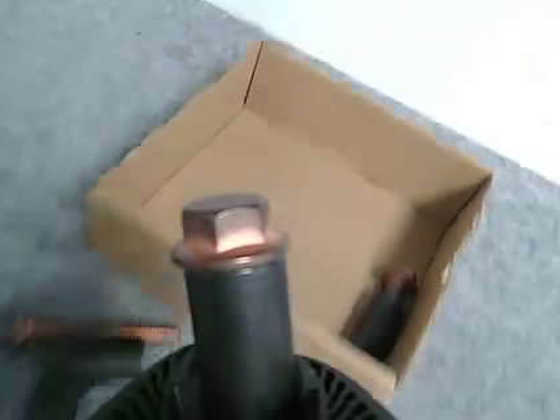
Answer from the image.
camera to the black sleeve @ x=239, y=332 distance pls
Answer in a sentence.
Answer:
The distance from the camera to the black sleeve @ x=239, y=332 comes out to 10.1 cm.
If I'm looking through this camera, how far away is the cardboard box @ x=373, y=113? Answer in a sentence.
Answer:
From where the picture was taken, the cardboard box @ x=373, y=113 is about 34.3 cm away.
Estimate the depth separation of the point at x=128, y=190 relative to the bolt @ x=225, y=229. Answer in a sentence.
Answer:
Measured from the camera, the point at x=128, y=190 sits behind the bolt @ x=225, y=229 by 18.3 cm.
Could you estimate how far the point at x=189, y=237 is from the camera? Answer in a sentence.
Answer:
The scene depth at the point at x=189, y=237 is 10.4 cm.
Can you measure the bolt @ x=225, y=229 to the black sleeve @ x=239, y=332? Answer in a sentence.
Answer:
The Euclidean distance from the bolt @ x=225, y=229 to the black sleeve @ x=239, y=332 measures 1.8 cm.
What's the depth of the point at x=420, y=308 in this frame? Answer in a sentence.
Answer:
The point at x=420, y=308 lies at roughly 28.7 cm from the camera.
